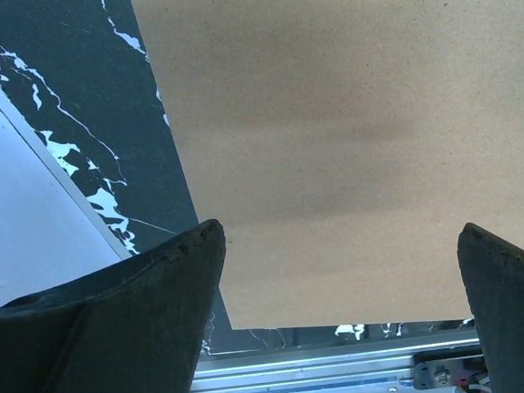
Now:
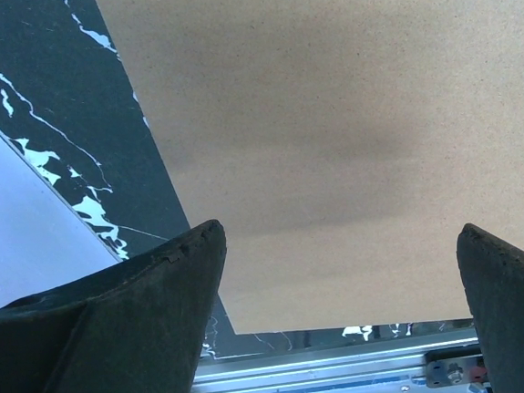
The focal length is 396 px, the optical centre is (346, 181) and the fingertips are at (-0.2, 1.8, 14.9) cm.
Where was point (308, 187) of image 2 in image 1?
[313, 186]
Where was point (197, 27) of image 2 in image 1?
[222, 34]
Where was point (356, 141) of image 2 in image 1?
[361, 144]
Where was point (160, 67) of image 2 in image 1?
[185, 69]
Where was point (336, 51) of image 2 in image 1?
[348, 61]
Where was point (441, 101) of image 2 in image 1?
[440, 110]
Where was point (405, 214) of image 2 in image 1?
[402, 215]
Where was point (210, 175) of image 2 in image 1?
[222, 172]
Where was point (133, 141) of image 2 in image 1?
[152, 137]
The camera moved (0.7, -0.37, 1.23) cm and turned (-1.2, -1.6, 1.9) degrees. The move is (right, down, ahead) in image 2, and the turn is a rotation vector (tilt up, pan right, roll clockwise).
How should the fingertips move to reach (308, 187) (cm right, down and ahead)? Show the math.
Match in image 1: (313, 186)
Lens distortion: small
With the camera's turn undone = (313, 186) rotated by (1.2, 1.6, -1.9) degrees = (324, 179)
Disparity in x = 324 − 308 = 16 px
Pixels from centre = 324 − 346 = -22 px
Depth = (focal length × move right − pixels from centre × move ahead) / disparity = (396 × 0.7 − (-22) × 1.23) / 16 = (277.2 − (-27.06)) / 16 = 304.26 / 16 = 19.0 cm
Right of the camera = (x − centre x) × depth / focal length = (308 − 346) × 19.0 / 396 = -1.8 cm
Down from the camera = (y − centre y) × depth / focal length = (187 − 181) × 19.0 / 396 = 0.3 cm
Offset = (right, down, depth) − fingertips = (-1.8, 0.3, 19.0) − (-0.2, 1.8, 14.9) = (-1.6, -1.5, 4.1) cm
Is that point where the fingertips would close? no
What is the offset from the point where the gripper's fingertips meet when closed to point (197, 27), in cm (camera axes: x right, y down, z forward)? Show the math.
Match in image 1: (222, 34)
Lens distortion: small
With the camera's turn undone = (222, 34) rotated by (1.2, 1.6, -1.9) degrees = (228, 30)
Disparity in x = 228 − 197 = 31 px
Pixels from centre = 228 − 346 = -118 px
Depth = (focal length × move right − pixels from centre × move ahead) / disparity = (396 × 0.7 − (-118) × 1.23) / 31 = (277.2 − (-145.14)) / 31 = 422.34 / 31 = 13.6 cm
Right of the camera = (x − centre x) × depth / focal length = (197 − 346) × 13.6 / 396 = -5.1 cm
Down from the camera = (y − centre y) × depth / focal length = (27 − 181) × 13.6 / 396 = -5.3 cm
Offset = (right, down, depth) − fingertips = (-5.1, -5.3, 13.6) − (-0.2, 1.8, 14.9) = (-4.9, -7.1, -1.3) cm
Is that point where the fingertips would close? no
